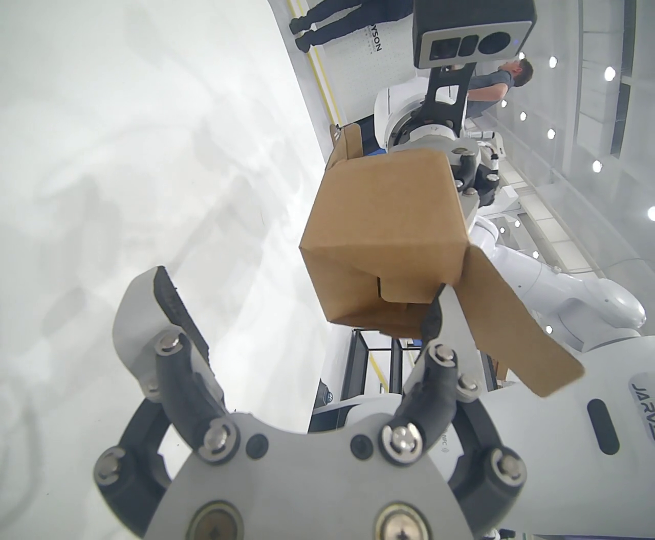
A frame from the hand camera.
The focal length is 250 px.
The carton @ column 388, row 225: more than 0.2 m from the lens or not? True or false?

False.

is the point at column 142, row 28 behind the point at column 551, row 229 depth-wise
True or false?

False.

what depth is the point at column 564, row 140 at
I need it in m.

3.54 m.

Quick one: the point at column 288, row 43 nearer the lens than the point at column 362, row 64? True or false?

True.

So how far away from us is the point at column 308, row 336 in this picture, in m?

0.44 m.

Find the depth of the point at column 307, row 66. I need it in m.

2.30 m.

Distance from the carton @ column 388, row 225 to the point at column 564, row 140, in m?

5.64 m.

